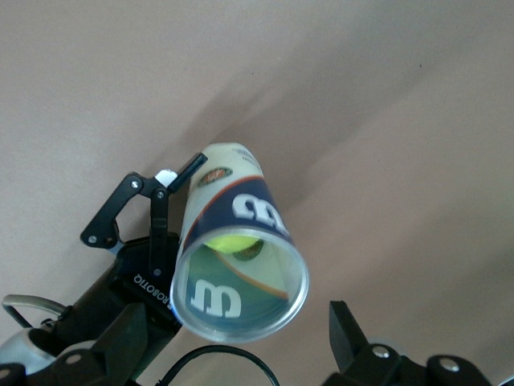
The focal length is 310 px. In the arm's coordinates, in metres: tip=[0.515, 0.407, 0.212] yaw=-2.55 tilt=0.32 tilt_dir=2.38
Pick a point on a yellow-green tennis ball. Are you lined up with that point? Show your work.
Yellow-green tennis ball: pixel (226, 244)
Spot straight below the gripper: (237, 263)
Gap right in the image: about -0.007 m
Gap up in the image: about 0.009 m
Image right, in the arm's axes = (cos(yaw), sin(yaw)) = (cos(-2.55), sin(-2.55)) = (-0.830, -0.558)
Image up, in the arm's axes = (-sin(yaw), cos(yaw)) = (0.558, -0.830)
Move = gap right * image right + gap up * image up = -0.007 * (-0.830, -0.558) + 0.009 * (0.558, -0.830) = (0.011, -0.004) m
New position = tip + move = (0.515, 0.407) + (0.011, -0.004) = (0.526, 0.403) m
Length of the move = sqrt(0.011^2 + (-0.004)^2) = 0.012 m
Lined up (within 0.02 m)? 0.012 < 0.02, so yes
